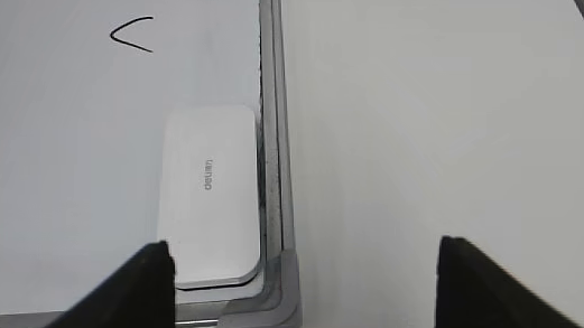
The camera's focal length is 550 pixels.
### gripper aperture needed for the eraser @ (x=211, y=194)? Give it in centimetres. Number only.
6.4

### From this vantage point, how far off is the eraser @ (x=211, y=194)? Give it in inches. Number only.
13.7

